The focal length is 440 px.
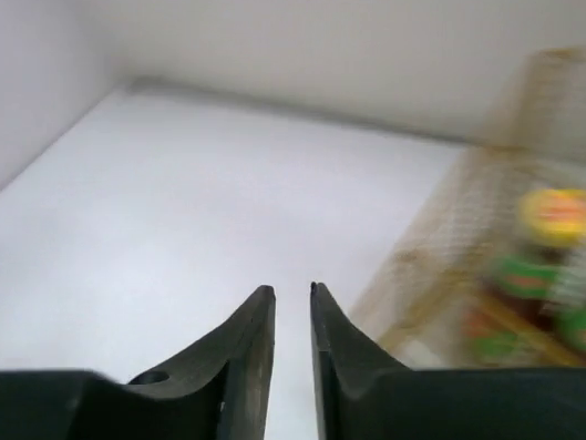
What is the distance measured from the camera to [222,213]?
1.907ft

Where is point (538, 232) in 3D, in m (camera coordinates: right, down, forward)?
(0.129, 0.006, 0.224)

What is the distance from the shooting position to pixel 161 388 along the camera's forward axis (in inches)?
2.51

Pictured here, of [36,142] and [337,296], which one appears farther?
[36,142]

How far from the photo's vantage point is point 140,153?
70.3 cm

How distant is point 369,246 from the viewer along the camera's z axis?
49.9 centimetres

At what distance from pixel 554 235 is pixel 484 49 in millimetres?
351

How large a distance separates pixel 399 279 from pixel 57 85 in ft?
2.176

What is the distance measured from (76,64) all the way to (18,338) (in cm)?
49.0

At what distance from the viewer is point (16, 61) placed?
0.700m

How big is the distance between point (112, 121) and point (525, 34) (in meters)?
0.648

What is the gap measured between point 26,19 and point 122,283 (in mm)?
467

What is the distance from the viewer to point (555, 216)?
21.7 centimetres

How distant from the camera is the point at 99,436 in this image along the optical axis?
3.4 cm

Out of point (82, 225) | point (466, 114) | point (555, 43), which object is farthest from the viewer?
point (82, 225)

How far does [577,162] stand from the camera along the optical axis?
0.523m

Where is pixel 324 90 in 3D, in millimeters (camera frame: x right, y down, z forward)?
(46, -190, 650)

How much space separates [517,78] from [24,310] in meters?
0.656

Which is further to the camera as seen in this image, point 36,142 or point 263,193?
point 36,142

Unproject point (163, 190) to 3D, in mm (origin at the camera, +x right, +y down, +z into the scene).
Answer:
(-185, -42, 635)

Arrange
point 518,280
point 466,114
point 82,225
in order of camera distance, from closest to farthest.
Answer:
point 518,280, point 466,114, point 82,225

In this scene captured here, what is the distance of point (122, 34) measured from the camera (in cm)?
77.5

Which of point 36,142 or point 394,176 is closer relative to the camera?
point 394,176
